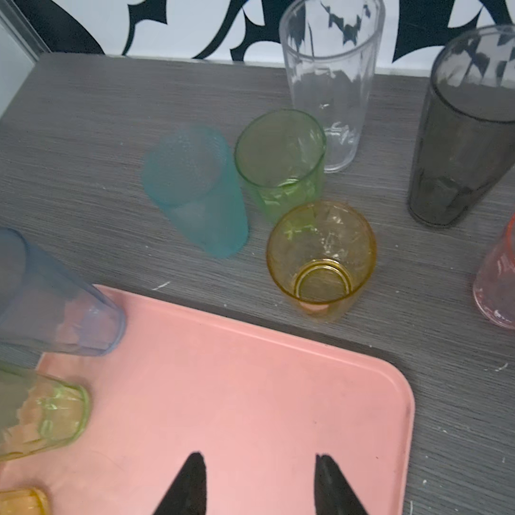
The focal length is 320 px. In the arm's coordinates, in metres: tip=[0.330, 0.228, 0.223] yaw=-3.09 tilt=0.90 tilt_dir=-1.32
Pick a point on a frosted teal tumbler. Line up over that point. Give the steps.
Frosted teal tumbler: at (212, 196)
Where the gripper would land: (319, 445)
Gap right in the picture ≈ -0.064 m
Gap up in the picture ≈ 0.176 m
Picture right, in the arm's axes = (cos(yaw), sin(yaw)) = (cos(-3.09), sin(-3.09)) = (-0.999, -0.052)
Picture up, in the arm's axes = (-sin(yaw), cos(yaw)) = (0.052, -0.999)
Move = gap right × picture right + gap up × picture up = -0.064 × (-0.999, -0.052) + 0.176 × (0.052, -0.999) = (0.073, -0.172) m
Goal = tip + move = (0.330, 0.228) + (0.073, -0.172) = (0.403, 0.056) m
Distance to move = √(0.073² + (-0.172)²) = 0.187 m
Lined up before the move (within 0.02 m)? 0.187 ≥ 0.02, so no
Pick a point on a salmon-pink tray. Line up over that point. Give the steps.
Salmon-pink tray: at (257, 396)
Where the gripper would land: (319, 445)
Gap right in the picture ≈ -0.055 m
Gap up in the picture ≈ 0.039 m
Picture right, in the arm's axes = (cos(yaw), sin(yaw)) = (cos(-3.09), sin(-3.09)) = (-0.999, -0.052)
Picture up, in the arm's axes = (-sin(yaw), cos(yaw)) = (0.052, -0.999)
Move = gap right × picture right + gap up × picture up = -0.055 × (-0.999, -0.052) + 0.039 × (0.052, -0.999) = (0.057, -0.036) m
Goal = tip + move = (0.330, 0.228) + (0.057, -0.036) = (0.387, 0.192) m
Distance to move = √(0.057² + (-0.036)²) = 0.067 m
Lined up before the move (within 0.02 m)? 0.067 ≥ 0.02, so no
